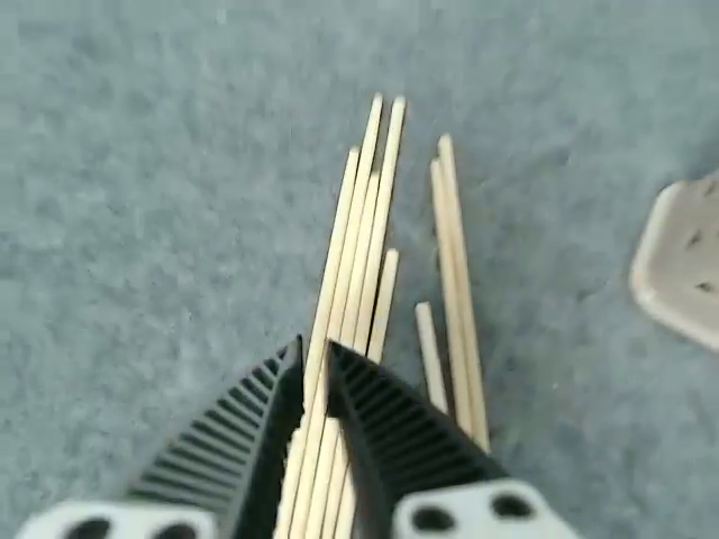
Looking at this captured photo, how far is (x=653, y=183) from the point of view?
0.230 meters

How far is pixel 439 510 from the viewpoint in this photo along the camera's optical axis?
0.238 feet

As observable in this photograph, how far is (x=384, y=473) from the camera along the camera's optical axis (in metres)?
0.085

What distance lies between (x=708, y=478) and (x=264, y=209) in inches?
8.40

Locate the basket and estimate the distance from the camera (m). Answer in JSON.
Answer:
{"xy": [685, 271], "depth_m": 0.215}

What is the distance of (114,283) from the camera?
201 mm

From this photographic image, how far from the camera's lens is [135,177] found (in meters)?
0.209

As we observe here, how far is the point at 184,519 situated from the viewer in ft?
0.229

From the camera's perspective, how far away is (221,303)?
201 mm

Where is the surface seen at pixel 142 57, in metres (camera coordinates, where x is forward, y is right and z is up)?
(0.220, -0.093, 0.094)

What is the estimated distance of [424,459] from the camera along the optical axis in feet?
0.286

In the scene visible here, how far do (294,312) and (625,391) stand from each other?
0.463ft

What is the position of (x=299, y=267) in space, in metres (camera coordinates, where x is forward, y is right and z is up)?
(0.206, -0.023, 0.004)

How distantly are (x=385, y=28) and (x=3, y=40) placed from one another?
0.547 feet

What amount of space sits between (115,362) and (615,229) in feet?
0.708
